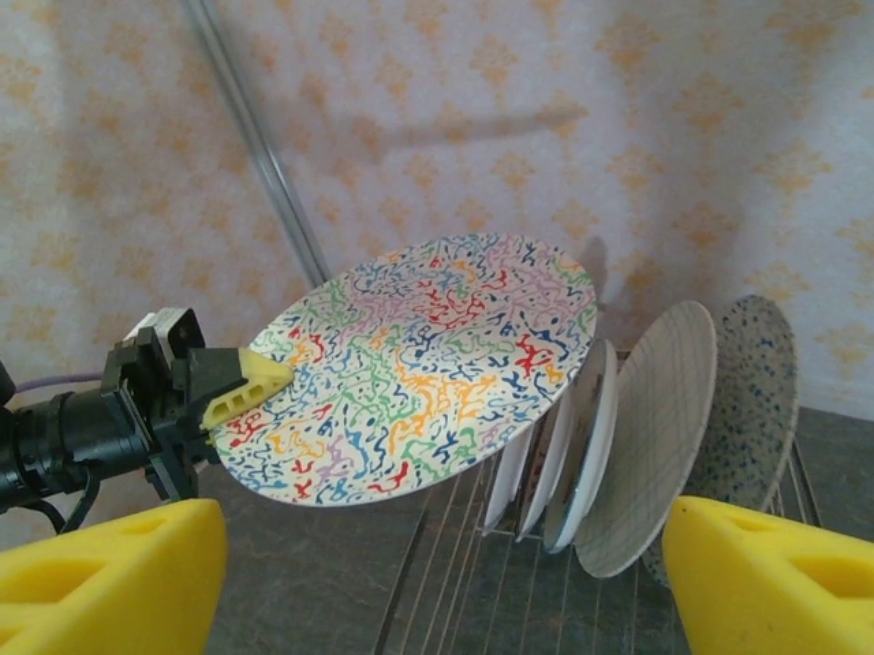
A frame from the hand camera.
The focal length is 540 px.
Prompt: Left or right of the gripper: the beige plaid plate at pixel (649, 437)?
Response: Hmm, right.

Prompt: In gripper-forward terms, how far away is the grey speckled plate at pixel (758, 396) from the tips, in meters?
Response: That'd be 0.263 meters.

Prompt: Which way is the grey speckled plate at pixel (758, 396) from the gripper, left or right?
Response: Right, I think.

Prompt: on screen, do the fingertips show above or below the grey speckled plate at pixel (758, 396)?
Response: The fingertips appear below the grey speckled plate at pixel (758, 396) in the camera image.

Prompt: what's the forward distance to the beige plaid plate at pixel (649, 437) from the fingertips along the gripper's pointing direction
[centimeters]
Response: Around 29.8 centimeters forward.

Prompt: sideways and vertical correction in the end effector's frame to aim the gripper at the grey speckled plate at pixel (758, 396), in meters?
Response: It's 0.235 meters right and 0.150 meters down in the gripper's frame.

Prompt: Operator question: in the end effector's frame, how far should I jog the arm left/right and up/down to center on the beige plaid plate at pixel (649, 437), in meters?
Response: The in-plane displacement from the gripper axis to the beige plaid plate at pixel (649, 437) amounts to 0.177 meters right and 0.215 meters down.

